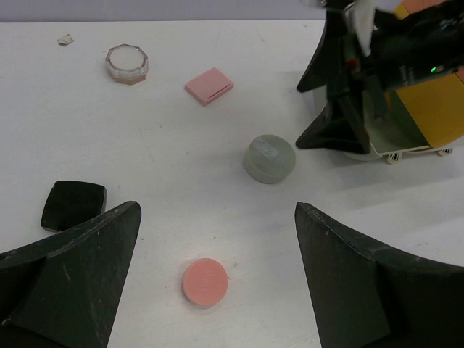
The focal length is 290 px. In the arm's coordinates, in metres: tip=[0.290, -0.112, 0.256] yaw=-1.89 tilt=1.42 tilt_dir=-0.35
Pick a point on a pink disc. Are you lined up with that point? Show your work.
Pink disc: pixel (205, 282)
Going straight down, the gripper lands at: (184, 283)
Error right in the image ≈ 0.025 m
Error up in the image ≈ 0.003 m
Image right, in the arm's axes = (cos(yaw), sin(yaw)) = (cos(-1.89), sin(-1.89)) = (-0.314, -0.949)
Image up, in the arm's axes = (-sin(yaw), cos(yaw)) = (0.949, -0.314)
Move = error right × image right + error up × image up = 0.025 × (-0.314, -0.949) + 0.003 × (0.949, -0.314) = (-0.005, -0.025) m
New position = tip + move = (0.290, -0.112) + (-0.005, -0.025) = (0.285, -0.137) m
Length of the move = √((-0.005)² + (-0.025)²) = 0.025 m
Lined up (within 0.02 m)? 0.025 ≥ 0.02, so no
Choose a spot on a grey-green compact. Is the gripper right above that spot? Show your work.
Grey-green compact: pixel (270, 158)
Going straight down, the gripper lands at: (184, 283)
Error right in the image ≈ 0.112 m
Error up in the image ≈ 0.182 m
Image right, in the arm's axes = (cos(yaw), sin(yaw)) = (cos(-1.89), sin(-1.89)) = (-0.314, -0.949)
Image up, in the arm's axes = (-sin(yaw), cos(yaw)) = (0.949, -0.314)
Move = error right × image right + error up × image up = 0.112 × (-0.314, -0.949) + 0.182 × (0.949, -0.314) = (0.138, -0.163) m
New position = tip + move = (0.290, -0.112) + (0.138, -0.163) = (0.428, -0.275) m
Length of the move = √(0.138² + (-0.163)²) = 0.214 m
Lined up (within 0.02 m)? 0.214 ≥ 0.02, so no
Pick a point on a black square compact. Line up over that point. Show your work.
Black square compact: pixel (73, 204)
Going straight down, the gripper lands at: (184, 283)
Error right in the image ≈ -0.145 m
Error up in the image ≈ 0.086 m
Image right, in the arm's axes = (cos(yaw), sin(yaw)) = (cos(-1.89), sin(-1.89)) = (-0.314, -0.949)
Image up, in the arm's axes = (-sin(yaw), cos(yaw)) = (0.949, -0.314)
Move = error right × image right + error up × image up = -0.145 × (-0.314, -0.949) + 0.086 × (0.949, -0.314) = (0.127, 0.111) m
New position = tip + move = (0.290, -0.112) + (0.127, 0.111) = (0.417, -0.001) m
Length of the move = √(0.127² + 0.111²) = 0.169 m
Lined up already (within 0.02 m)? 0.169 ≥ 0.02, so no
